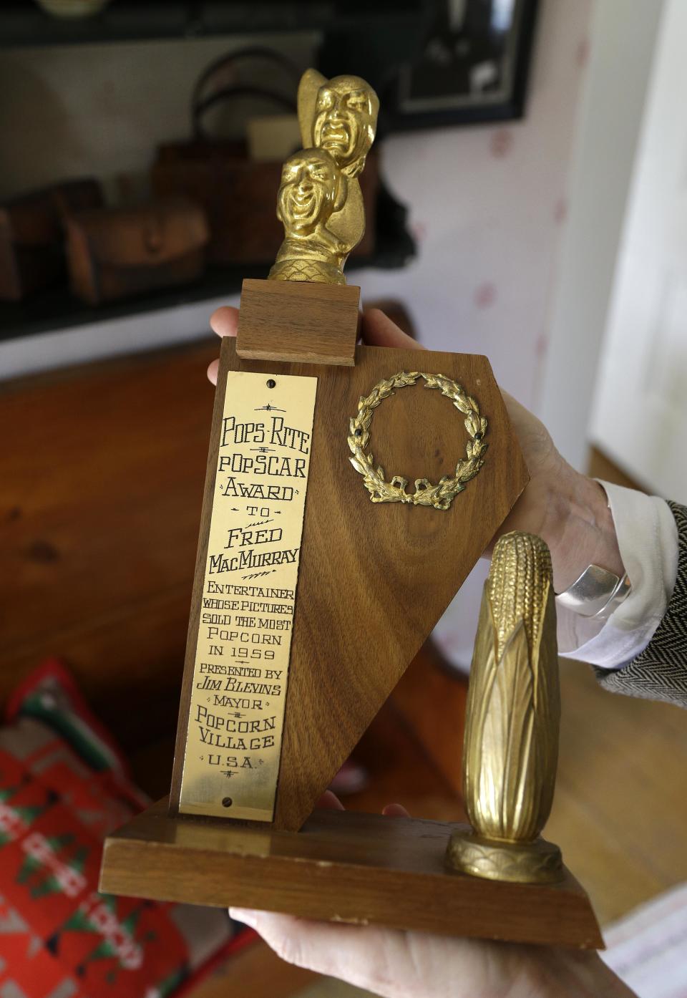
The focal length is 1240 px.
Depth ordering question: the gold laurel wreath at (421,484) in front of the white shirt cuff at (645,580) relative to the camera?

Yep

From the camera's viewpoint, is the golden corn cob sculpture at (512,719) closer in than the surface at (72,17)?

Yep

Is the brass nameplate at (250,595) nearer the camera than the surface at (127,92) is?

Yep

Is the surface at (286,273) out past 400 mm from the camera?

Yep

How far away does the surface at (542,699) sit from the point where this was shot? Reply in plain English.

From where the picture was taken, the surface at (542,699) is about 46.2 cm away.

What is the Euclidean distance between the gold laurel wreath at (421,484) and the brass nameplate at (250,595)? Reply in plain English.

Between the gold laurel wreath at (421,484) and the brass nameplate at (250,595), the distance is 8.6 cm.

